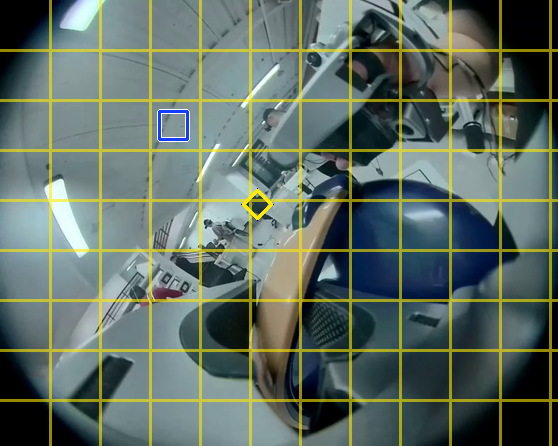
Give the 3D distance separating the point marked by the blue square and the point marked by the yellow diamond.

approximately 2.29 metres

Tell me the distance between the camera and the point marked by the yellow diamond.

approximately 3.12 metres

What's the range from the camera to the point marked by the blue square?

approximately 1.41 metres

